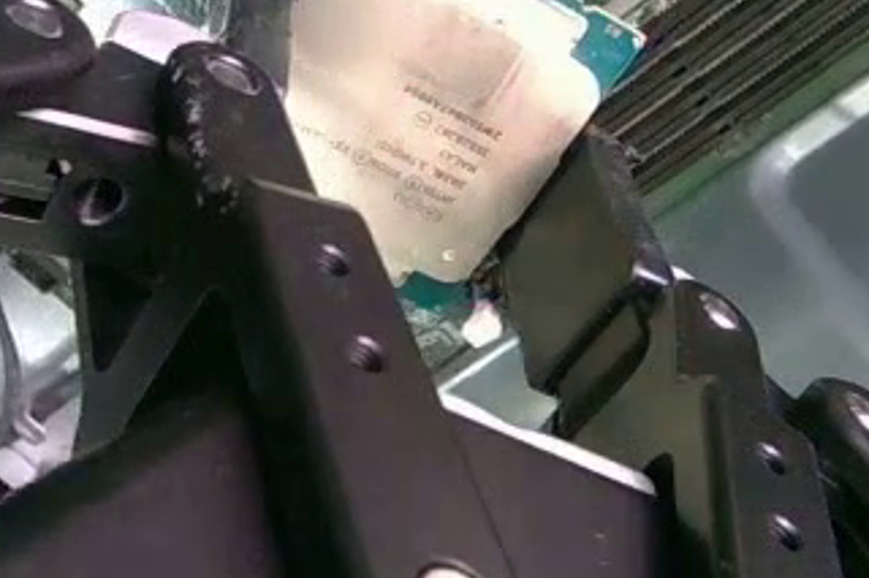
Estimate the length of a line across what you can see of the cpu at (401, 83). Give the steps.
True size ≈ 4.2 cm
Edge pixels: (289, 16), (549, 173)
Apparent size = √((549 − 289)² + (173 − 16)²) = 304 px
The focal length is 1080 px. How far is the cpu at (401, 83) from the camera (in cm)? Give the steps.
Depth = focal length × true size ÷ apparent size = 1080 × 4.2 ÷ 304 = 14.9 cm
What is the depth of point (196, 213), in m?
0.094
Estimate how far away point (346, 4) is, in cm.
13.7
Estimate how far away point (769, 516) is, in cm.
8.6
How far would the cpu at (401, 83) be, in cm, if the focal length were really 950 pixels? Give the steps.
Depth = focal length × true size ÷ apparent size = 950 × 4.2 ÷ 304 = 13.1 cm
